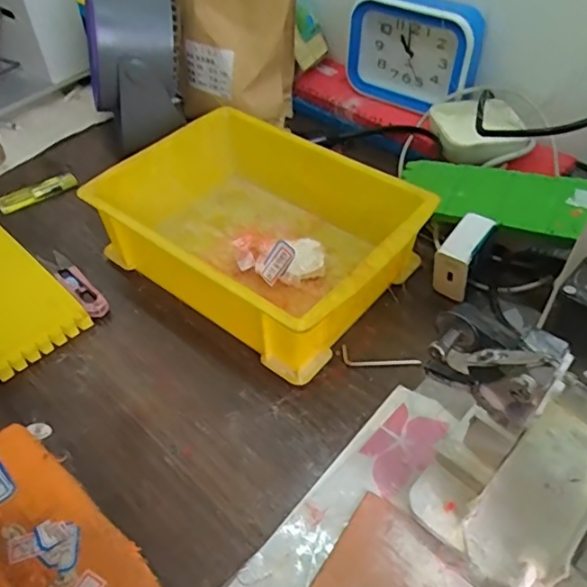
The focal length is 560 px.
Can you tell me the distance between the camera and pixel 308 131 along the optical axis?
0.66 m

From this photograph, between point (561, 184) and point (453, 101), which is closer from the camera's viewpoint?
point (561, 184)

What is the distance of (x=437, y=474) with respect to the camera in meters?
0.34

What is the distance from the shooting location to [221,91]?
0.61 metres

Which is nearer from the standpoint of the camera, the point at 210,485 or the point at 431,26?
the point at 210,485

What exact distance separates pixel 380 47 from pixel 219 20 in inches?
7.12

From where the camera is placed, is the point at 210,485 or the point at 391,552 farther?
the point at 210,485

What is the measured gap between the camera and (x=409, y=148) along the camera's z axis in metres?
0.59

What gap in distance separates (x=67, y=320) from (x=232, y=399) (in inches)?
5.99

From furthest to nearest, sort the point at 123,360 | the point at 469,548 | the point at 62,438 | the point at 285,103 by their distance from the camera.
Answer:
1. the point at 285,103
2. the point at 123,360
3. the point at 62,438
4. the point at 469,548

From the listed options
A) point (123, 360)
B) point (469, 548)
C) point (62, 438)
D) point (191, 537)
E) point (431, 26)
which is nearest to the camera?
point (469, 548)

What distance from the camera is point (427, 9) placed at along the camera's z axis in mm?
568

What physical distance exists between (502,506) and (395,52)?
0.49 m

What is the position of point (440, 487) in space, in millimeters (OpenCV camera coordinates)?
(88, 116, 338)

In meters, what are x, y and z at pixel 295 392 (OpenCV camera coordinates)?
(0.002, 0.073, 0.414)

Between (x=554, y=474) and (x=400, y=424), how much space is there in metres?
0.10

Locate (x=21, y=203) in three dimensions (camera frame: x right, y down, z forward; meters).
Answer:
(-0.284, -0.094, 0.583)

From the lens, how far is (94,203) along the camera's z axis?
478mm

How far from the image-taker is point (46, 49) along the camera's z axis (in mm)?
750

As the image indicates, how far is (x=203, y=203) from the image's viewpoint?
0.56 metres

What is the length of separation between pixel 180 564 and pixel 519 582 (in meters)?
0.19

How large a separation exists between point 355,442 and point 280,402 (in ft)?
0.20

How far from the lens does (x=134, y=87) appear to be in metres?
0.58
